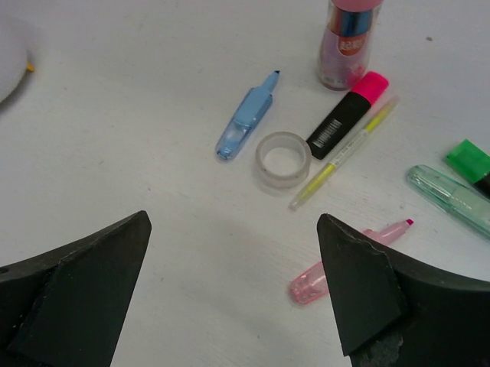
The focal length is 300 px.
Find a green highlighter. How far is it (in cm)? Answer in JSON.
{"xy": [468, 160], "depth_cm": 25.0}
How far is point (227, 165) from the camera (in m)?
0.296
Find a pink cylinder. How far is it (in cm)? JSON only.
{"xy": [348, 42], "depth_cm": 25.4}
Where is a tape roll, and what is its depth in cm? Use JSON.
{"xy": [282, 158], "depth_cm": 29.1}
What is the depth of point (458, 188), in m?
0.244
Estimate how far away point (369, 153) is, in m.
0.280
